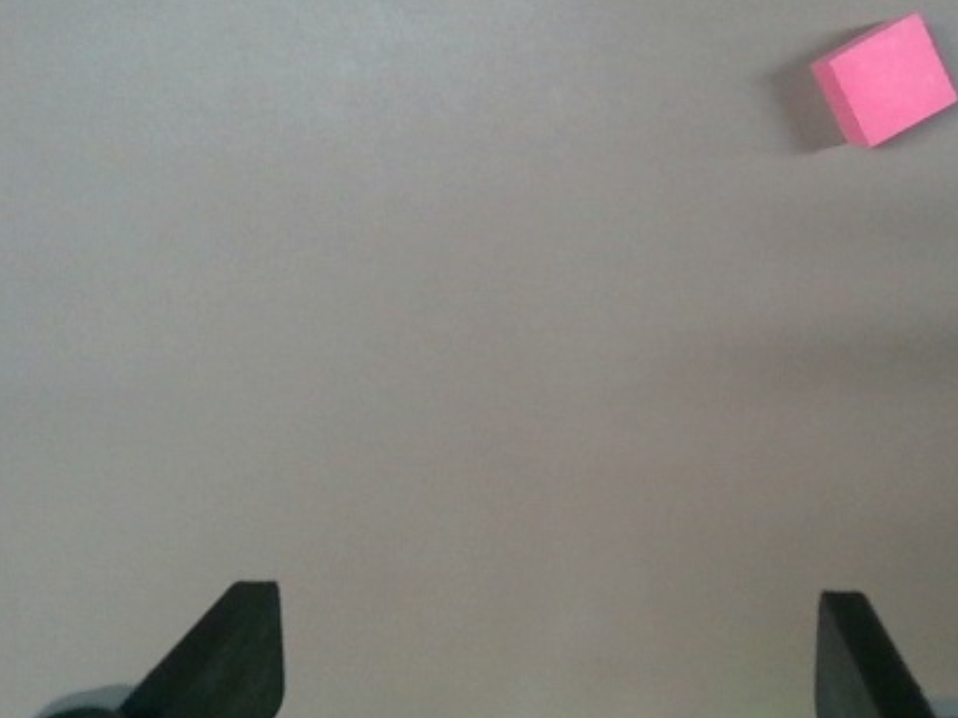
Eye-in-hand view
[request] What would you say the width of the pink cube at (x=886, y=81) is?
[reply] It measures about 7 centimetres.
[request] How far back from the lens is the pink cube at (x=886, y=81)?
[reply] Roughly 54 centimetres.
